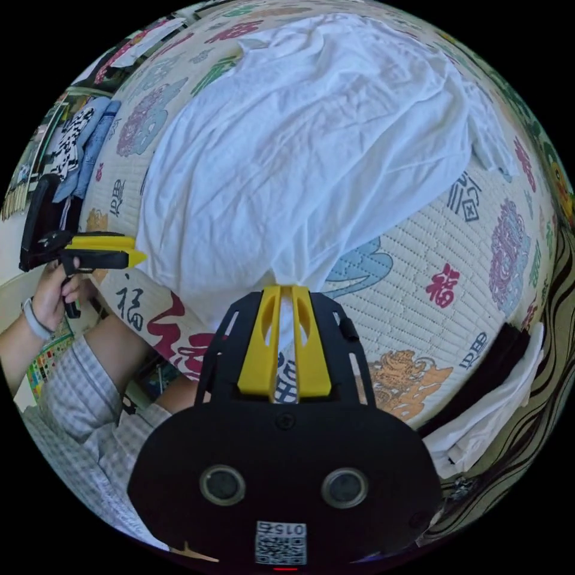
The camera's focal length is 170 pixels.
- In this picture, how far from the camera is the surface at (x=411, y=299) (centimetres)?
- Depth: 13.2 cm.
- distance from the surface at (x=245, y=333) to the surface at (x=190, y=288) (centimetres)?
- It's about 12.2 cm.
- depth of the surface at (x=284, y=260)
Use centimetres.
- It's about 13.8 cm away.
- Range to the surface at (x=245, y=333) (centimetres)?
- Its depth is about 8.1 cm.
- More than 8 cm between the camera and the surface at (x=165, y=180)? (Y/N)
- Y
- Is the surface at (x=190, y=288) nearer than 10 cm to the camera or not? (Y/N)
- N
